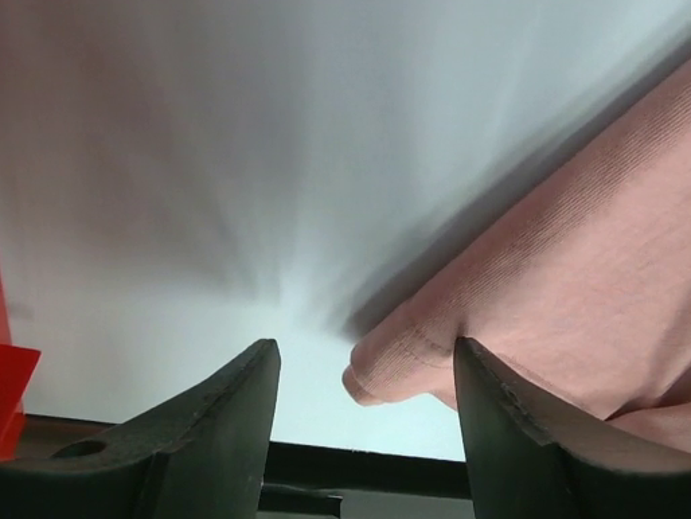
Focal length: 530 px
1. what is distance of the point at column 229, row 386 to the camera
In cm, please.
10.5 cm
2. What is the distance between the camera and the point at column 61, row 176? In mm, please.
127 mm
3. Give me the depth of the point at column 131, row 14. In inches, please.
4.1 in
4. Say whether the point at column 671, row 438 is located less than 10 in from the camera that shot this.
yes
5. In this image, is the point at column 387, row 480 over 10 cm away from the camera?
yes
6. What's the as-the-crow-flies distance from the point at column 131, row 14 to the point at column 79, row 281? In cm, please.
7.9 cm
